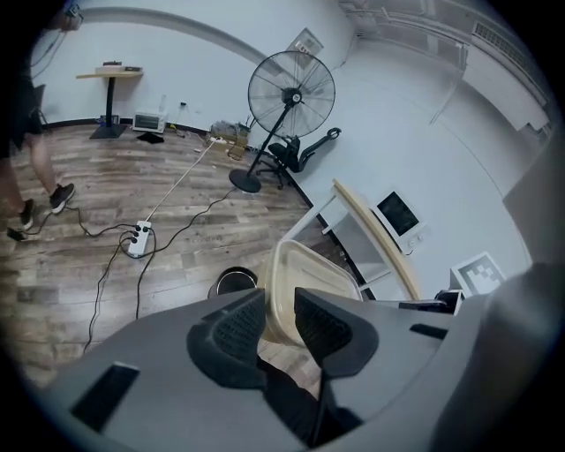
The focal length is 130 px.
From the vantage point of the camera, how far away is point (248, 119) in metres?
1.96

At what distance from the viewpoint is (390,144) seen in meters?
1.34

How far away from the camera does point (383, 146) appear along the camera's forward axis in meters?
1.41

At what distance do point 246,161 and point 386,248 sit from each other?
83.80 inches

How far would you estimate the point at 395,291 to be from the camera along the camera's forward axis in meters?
1.40

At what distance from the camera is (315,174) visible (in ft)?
7.11

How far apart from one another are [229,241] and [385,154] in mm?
2095

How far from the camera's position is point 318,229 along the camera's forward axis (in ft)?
6.39

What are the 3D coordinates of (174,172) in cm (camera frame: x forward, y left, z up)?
(108.5, 107.0, 50.6)

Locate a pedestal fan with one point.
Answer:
(290, 93)

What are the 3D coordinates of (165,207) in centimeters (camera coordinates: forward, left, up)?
(85.4, 90.6, 12.8)

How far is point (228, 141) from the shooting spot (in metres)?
1.87

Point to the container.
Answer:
[312,272]

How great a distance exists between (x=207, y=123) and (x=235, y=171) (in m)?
1.13

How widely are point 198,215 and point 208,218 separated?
8.8cm

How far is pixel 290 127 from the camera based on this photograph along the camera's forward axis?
47.64 inches

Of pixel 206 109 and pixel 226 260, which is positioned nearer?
pixel 226 260

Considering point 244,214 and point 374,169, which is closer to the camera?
point 244,214

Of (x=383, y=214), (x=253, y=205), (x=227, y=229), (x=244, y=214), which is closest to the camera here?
(x=383, y=214)
